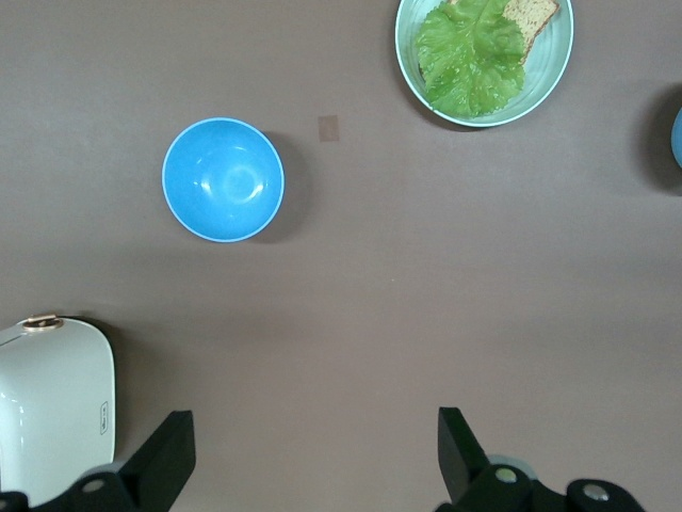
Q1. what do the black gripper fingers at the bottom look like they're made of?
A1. they look like black plastic or dark-coated metal with screws in them.

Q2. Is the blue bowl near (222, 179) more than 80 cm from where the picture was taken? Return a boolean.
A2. False

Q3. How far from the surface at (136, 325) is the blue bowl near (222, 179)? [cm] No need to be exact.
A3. Approx. 22 cm.

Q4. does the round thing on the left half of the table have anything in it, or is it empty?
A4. it's empty.

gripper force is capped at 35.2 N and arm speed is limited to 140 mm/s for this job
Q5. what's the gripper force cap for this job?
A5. the gripper force is capped at 35.2 N.

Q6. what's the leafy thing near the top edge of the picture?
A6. a lettuce leaf

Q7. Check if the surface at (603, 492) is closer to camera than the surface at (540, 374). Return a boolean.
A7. True

